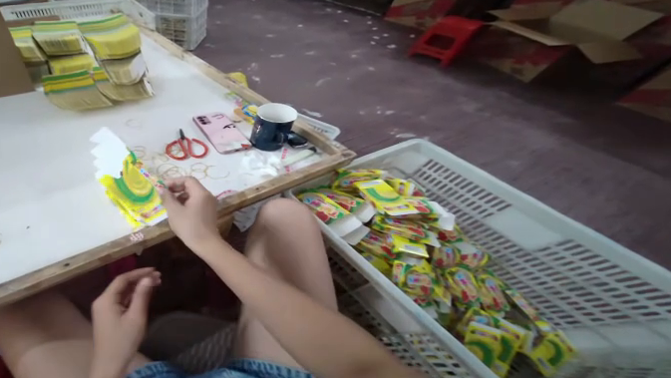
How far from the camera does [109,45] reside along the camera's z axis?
0.458 metres

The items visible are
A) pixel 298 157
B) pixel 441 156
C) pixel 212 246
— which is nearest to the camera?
pixel 212 246

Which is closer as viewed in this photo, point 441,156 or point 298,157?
point 298,157

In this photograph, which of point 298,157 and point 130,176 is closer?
point 130,176

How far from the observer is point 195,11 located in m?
1.753

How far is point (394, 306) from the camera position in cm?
60.2

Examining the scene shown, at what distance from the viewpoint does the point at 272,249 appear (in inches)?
19.04

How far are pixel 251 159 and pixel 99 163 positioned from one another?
280 millimetres

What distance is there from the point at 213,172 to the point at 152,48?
0.641m

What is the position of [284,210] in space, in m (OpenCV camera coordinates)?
(-0.073, 0.045, 0.509)

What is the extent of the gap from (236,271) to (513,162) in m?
2.026

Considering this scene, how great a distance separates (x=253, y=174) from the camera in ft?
1.867

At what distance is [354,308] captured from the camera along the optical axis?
70.8cm

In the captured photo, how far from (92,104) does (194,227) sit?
475 millimetres

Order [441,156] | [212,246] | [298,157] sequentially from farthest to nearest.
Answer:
[441,156] → [298,157] → [212,246]

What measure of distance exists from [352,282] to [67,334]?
48.4 cm

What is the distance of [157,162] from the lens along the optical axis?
0.527 m

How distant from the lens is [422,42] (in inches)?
106.96

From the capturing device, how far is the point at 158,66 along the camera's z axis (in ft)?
2.439

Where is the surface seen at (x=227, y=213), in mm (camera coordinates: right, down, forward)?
(-162, 55, 504)

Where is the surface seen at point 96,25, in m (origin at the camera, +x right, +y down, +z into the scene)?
(-0.430, -0.425, 0.476)

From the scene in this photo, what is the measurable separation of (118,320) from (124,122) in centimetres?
51.0
